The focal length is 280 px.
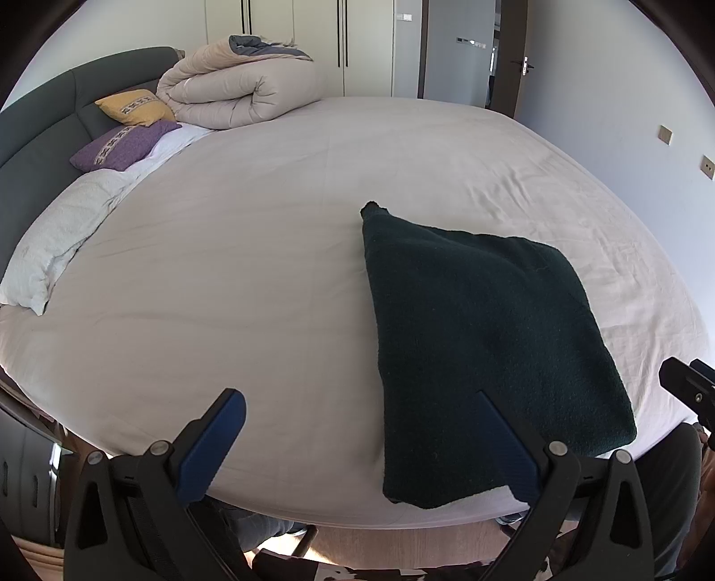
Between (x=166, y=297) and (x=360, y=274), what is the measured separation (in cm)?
23.2

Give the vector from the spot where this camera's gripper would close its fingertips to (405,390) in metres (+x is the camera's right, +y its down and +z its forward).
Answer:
(0.033, 0.023, 0.051)

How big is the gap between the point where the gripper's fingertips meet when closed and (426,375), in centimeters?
7.8

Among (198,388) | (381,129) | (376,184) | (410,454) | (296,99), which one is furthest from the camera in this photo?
(296,99)

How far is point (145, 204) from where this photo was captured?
18.37 inches

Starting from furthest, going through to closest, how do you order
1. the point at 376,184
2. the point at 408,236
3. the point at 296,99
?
the point at 296,99 > the point at 376,184 > the point at 408,236

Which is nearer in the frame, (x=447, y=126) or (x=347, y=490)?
(x=347, y=490)

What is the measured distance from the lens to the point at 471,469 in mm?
142

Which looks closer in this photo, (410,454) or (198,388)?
(410,454)

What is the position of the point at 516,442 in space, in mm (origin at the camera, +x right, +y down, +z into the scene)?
(51, 44, 70)

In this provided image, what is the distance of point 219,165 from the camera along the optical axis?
0.536 meters

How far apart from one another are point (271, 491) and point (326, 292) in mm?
184

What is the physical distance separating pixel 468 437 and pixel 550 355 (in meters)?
0.110

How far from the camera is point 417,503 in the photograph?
132 millimetres

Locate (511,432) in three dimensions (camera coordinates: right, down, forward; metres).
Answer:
(0.052, 0.042, 0.074)

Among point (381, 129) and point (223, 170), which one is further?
point (381, 129)

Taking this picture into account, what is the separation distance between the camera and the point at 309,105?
3.363ft

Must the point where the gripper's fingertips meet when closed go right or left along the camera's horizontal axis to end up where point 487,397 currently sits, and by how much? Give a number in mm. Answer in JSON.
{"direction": "right", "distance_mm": 52}

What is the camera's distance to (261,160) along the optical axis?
20.50 inches

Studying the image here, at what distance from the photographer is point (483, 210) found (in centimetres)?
36.9

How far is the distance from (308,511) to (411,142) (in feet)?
2.309

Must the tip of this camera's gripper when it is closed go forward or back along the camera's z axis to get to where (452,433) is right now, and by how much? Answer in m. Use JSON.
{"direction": "forward", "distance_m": 0.029}

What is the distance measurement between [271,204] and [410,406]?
13.64 inches

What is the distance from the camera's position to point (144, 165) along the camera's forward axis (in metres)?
0.686

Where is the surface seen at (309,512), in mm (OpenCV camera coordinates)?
(-33, 141, 147)

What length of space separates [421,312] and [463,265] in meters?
0.072

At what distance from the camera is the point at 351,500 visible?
151 millimetres
